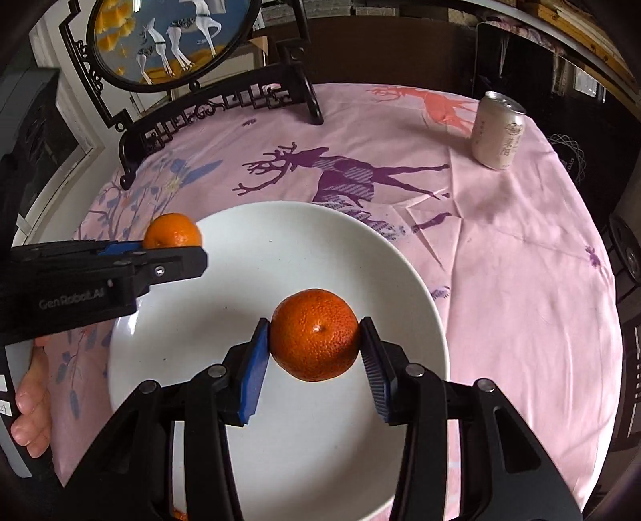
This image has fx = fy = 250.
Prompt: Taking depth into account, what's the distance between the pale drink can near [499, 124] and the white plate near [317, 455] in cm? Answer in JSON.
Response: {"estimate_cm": 34.9}

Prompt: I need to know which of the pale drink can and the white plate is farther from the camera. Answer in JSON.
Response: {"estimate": "pale drink can"}

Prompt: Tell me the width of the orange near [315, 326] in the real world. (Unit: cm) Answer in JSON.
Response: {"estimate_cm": 4.1}

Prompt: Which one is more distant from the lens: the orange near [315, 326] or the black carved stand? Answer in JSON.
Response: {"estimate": "black carved stand"}

